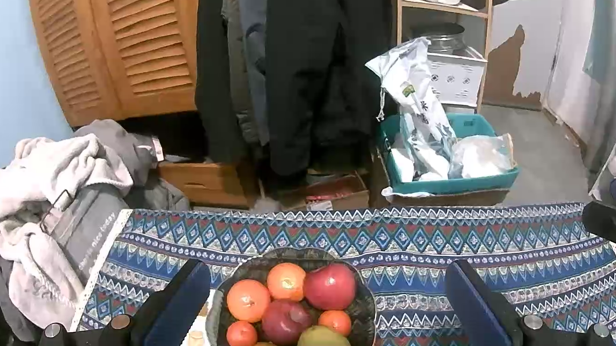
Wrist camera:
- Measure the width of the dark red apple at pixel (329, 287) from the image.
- Around 2.8 inches across.
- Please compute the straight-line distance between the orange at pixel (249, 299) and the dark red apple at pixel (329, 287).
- My estimate is 4.6 inches.
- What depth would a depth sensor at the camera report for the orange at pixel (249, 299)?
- 14.5 inches.
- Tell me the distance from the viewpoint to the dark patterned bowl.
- Its depth is about 14.4 inches.
